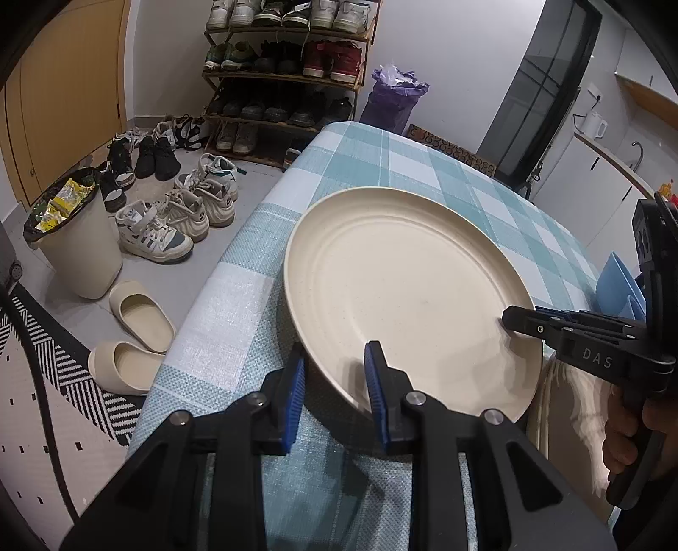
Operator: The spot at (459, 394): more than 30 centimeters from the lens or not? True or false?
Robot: false
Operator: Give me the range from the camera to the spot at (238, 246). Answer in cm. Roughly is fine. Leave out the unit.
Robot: 17
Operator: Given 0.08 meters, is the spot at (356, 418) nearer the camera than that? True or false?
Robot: false
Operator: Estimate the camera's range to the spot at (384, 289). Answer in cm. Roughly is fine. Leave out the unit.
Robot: 17
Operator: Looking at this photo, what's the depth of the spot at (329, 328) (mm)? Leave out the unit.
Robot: 137
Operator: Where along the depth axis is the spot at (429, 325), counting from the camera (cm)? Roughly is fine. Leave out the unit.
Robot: 16
